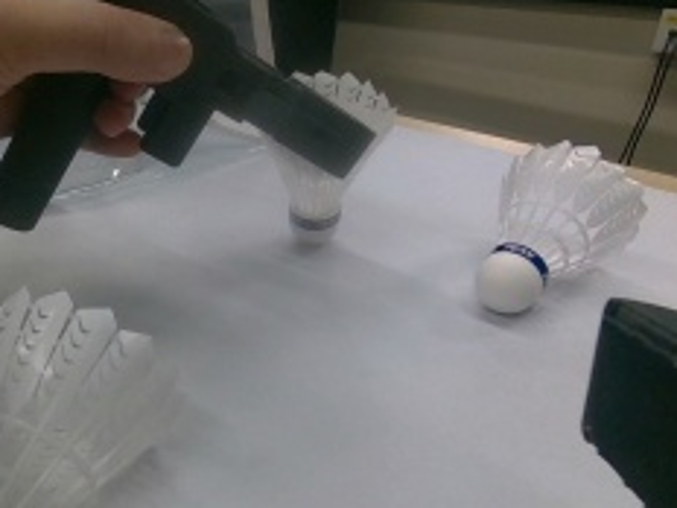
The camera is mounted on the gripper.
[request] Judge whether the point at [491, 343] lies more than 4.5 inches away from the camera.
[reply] Yes.
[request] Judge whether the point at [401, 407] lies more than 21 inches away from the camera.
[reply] No.
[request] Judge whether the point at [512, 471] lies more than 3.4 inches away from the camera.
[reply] Yes.
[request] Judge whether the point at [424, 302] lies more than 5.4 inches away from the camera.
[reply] Yes.
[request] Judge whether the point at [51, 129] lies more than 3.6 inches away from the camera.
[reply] Yes.
